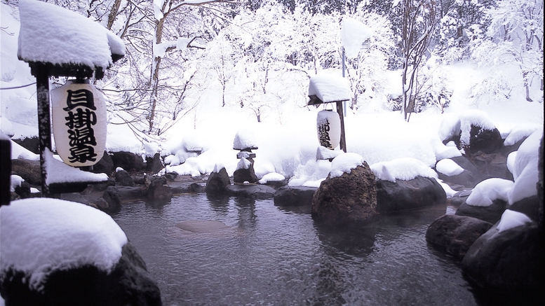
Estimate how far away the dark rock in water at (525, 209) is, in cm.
320.3
